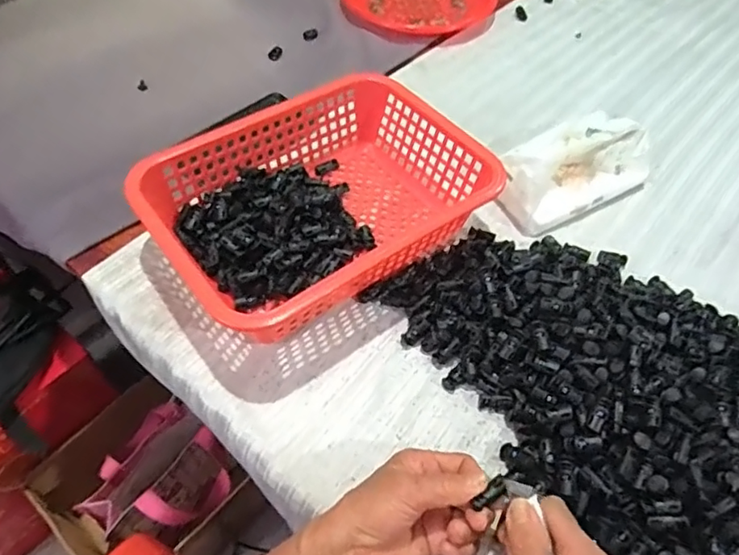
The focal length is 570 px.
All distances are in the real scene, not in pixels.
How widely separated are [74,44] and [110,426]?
1.677 feet

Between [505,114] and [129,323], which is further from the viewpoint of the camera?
[505,114]

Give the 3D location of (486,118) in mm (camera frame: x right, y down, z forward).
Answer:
(142, -192, 683)

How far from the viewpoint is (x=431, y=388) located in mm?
472

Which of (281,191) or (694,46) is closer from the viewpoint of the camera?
(281,191)

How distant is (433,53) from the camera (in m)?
0.758

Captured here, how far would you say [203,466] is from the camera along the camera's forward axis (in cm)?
83.3

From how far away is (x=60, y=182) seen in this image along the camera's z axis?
572mm

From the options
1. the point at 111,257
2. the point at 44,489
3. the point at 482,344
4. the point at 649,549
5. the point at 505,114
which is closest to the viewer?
the point at 649,549

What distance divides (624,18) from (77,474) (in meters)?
1.023

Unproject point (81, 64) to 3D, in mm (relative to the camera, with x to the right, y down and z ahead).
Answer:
(-343, -253, 673)

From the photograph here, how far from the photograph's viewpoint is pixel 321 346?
19.25 inches

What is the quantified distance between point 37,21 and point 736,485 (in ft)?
2.933

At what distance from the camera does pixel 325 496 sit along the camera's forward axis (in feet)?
1.367

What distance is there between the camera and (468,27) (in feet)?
2.631

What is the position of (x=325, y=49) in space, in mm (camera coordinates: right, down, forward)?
(-59, -304, 753)

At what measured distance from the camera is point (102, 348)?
101.4 centimetres

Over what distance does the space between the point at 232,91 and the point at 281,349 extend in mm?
380

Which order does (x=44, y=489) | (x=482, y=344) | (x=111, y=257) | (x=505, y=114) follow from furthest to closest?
(x=44, y=489), (x=505, y=114), (x=111, y=257), (x=482, y=344)

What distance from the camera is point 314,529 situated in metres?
0.366

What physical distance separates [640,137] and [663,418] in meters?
0.316

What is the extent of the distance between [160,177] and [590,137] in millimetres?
417
